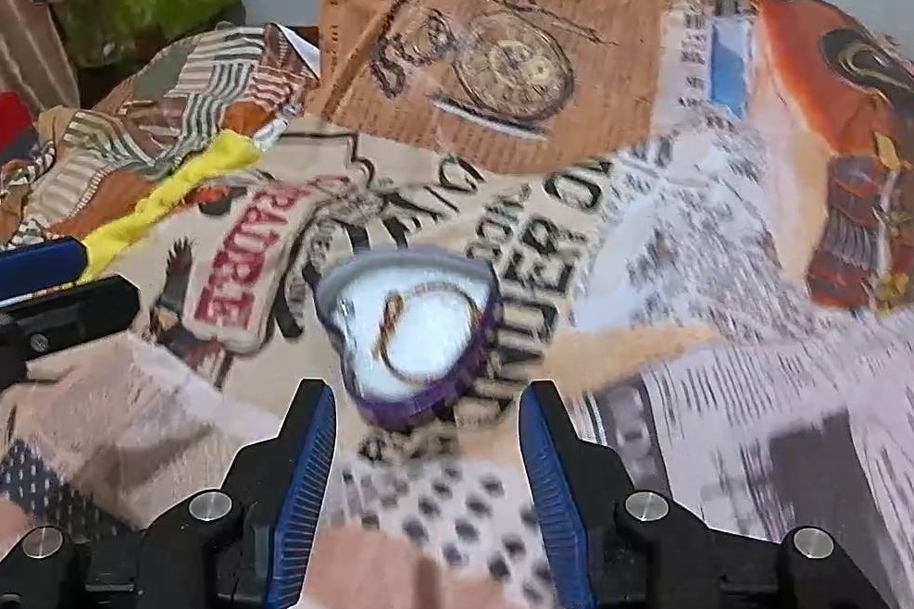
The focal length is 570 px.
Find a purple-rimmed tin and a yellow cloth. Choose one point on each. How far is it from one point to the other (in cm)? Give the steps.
Purple-rimmed tin: pixel (383, 412), depth ≈ 27.7 cm
Yellow cloth: pixel (230, 153), depth ≈ 58.8 cm
Offset in the image plane ≈ 26.6 cm
Depth offset = 58.8 - 27.7 = 31.1 cm
Distance = √(offset in the image plane² + depth offset²) = √(26.6² + 31.1²) = 40.9 cm
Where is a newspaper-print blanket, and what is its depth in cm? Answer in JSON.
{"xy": [744, 241], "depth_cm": 34.0}
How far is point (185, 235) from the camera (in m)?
0.387
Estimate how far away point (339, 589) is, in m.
0.191
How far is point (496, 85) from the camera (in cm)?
55.3
